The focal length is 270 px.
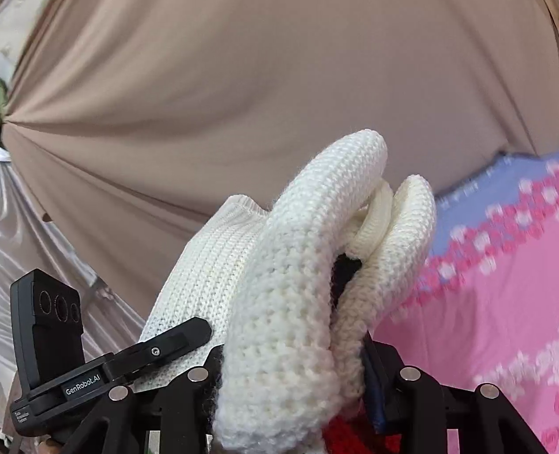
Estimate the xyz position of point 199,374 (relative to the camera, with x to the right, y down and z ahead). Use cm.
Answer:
(-2.8, 4.8, 7.9)

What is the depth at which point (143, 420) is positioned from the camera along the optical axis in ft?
0.201

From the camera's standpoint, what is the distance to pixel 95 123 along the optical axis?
1.805 ft

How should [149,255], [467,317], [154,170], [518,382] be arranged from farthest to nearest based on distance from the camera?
[149,255]
[154,170]
[467,317]
[518,382]

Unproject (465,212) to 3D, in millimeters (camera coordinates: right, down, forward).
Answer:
(391, -40, 484)

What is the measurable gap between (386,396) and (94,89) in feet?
2.436

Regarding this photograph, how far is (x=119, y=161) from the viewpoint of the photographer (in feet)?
2.021

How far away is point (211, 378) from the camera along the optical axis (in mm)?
78

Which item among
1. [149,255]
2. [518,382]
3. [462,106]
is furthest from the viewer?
[149,255]

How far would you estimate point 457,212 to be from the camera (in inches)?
19.81

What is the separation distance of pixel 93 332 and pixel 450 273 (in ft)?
3.485

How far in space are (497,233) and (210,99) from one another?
23.98 inches

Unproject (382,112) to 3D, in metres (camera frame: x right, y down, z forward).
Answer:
(0.190, -0.224, 0.466)

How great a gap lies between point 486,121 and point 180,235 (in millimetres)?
847

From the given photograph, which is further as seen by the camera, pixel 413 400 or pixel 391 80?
pixel 391 80

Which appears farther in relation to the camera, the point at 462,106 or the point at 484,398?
the point at 462,106

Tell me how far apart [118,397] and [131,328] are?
0.993 meters

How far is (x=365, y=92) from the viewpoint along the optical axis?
45.1cm

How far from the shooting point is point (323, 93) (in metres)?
0.467

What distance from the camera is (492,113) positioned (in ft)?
1.296

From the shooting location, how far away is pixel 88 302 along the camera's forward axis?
787 millimetres

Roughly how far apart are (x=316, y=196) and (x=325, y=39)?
1.471ft

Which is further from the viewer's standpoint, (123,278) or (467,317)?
(123,278)
